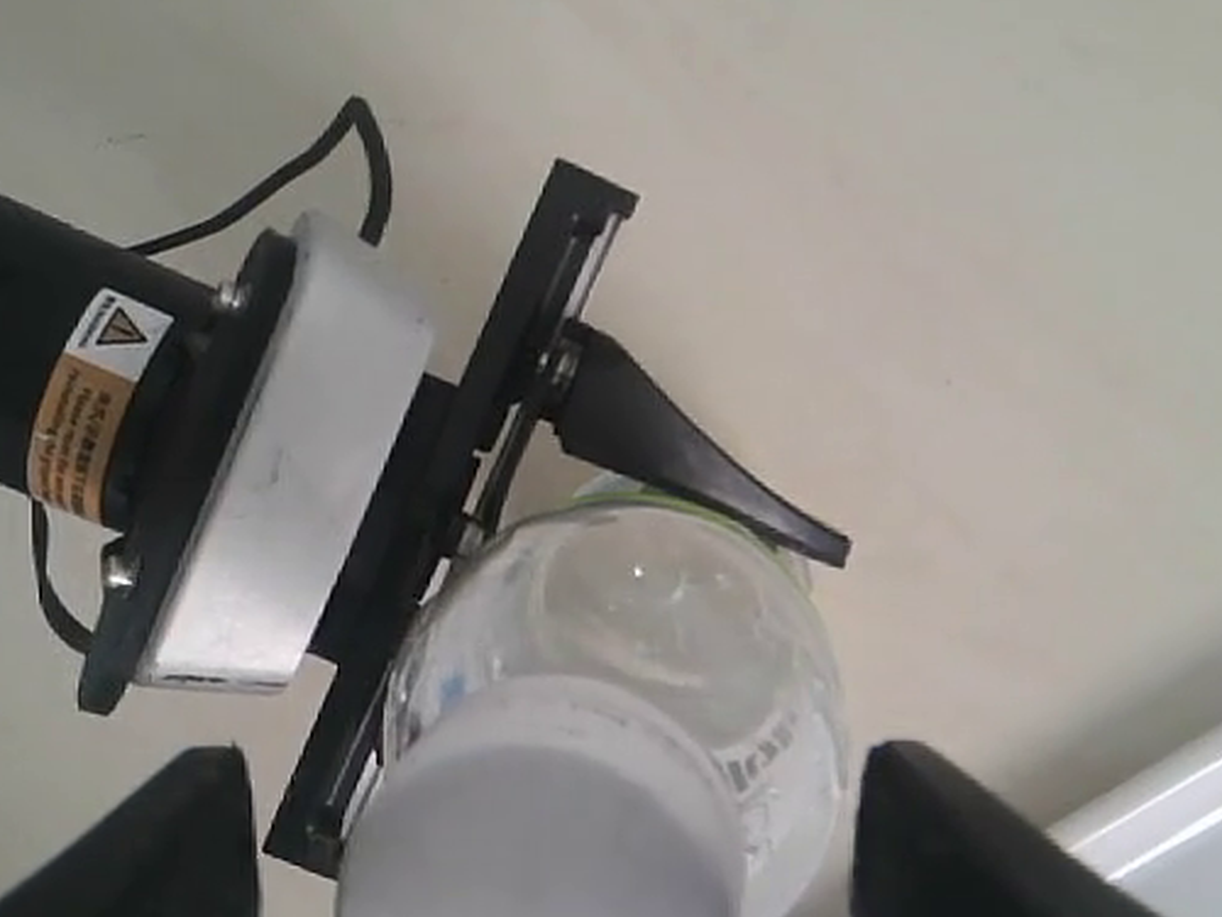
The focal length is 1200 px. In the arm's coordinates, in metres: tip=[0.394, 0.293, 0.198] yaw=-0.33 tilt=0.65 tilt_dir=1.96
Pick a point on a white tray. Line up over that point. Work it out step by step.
White tray: at (1215, 837)
Going straight down, the gripper lands at: (561, 836)
Offset right in the picture ~ 0.068 m
Offset up in the picture ~ -0.023 m
Picture right, in the arm's axes = (cos(yaw), sin(yaw)) = (cos(-0.33), sin(-0.33)) = (0.946, -0.324)
Picture up, in the arm's axes = (-sin(yaw), cos(yaw)) = (0.324, 0.946)
Move = offset right * picture right + offset up * picture up = 0.068 * (0.946, -0.324) + (-0.023) * (0.324, 0.946) = (0.057, -0.044) m
New position = tip + move = (0.394, 0.293) + (0.057, -0.044) = (0.451, 0.249) m
Length of the move = sqrt(0.057**2 + (-0.044)**2) = 0.072 m
Lined up to begin with (within 0.02 m)? 0.072 >= 0.02, so no
